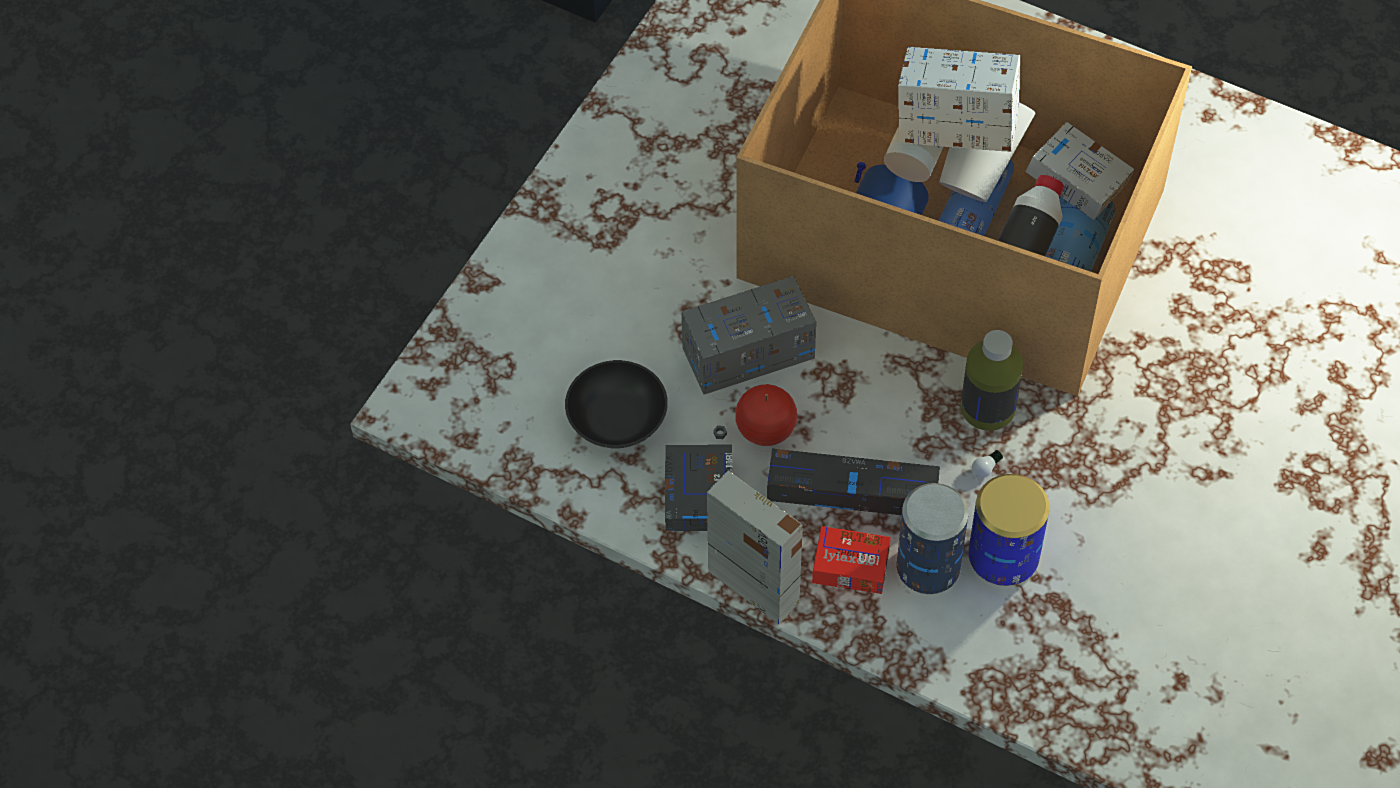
The bulb at [986, 464] appears at a camera distance of 9.2 ft.
The depth of the box at [1081, 170] is 9.5 ft.
The picture puts the can at [932, 538] at a depth of 8.6 ft.
